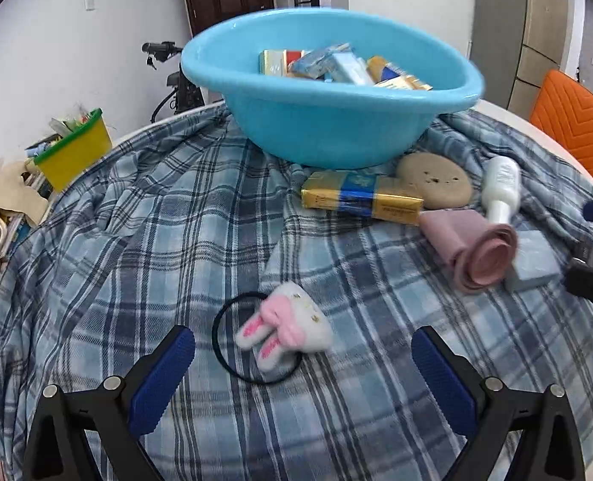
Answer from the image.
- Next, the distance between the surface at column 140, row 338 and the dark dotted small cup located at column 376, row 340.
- No dark dotted small cup in this image
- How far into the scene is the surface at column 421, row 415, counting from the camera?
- Approximately 0.112 m
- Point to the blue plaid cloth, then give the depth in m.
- column 168, row 229, 0.198 m
